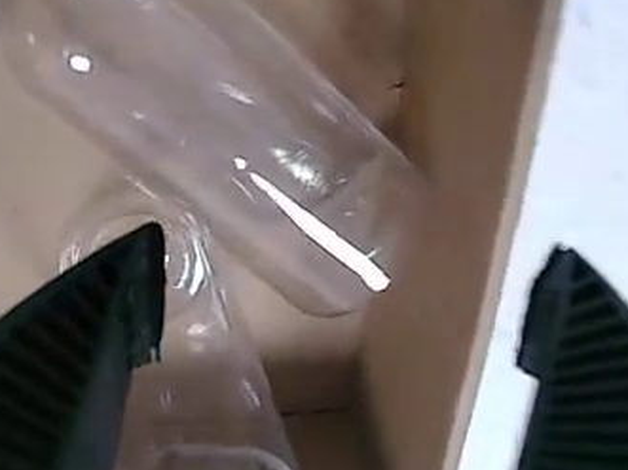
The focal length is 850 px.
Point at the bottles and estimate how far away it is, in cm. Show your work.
Pixel: (196, 114)
Edge pixels: (143, 176), (268, 21)
Apparent size = √((268 − 143)² + (176 − 21)²) = 199 px
Real size ≈ 4.9 cm
Distance from the camera = focal length × real size ÷ apparent size = 850 × 4.9 ÷ 199 = 20.9 cm
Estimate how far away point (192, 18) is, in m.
0.197
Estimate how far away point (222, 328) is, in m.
0.235
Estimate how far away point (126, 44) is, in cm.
19.6
